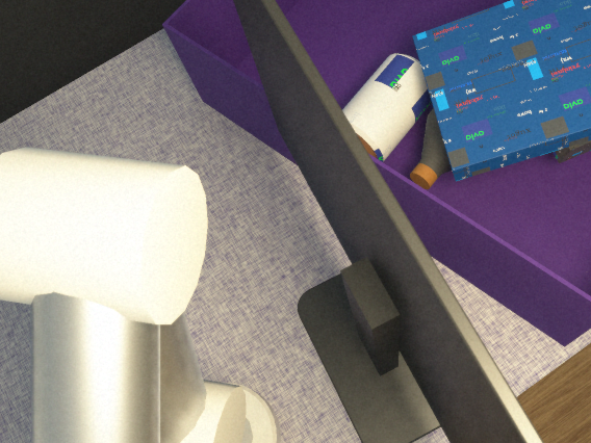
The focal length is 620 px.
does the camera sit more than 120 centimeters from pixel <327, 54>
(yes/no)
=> No
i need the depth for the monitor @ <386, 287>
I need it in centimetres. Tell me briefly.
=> Maybe 49.2 centimeters.
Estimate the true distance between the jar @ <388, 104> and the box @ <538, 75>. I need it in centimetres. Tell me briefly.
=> Best guess: 18.4 centimeters.
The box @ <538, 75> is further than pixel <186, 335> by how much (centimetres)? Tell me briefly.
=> Depth difference is 21.6 centimeters.
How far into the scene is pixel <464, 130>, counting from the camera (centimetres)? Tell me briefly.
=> The camera is 68.6 centimeters from pixel <464, 130>.
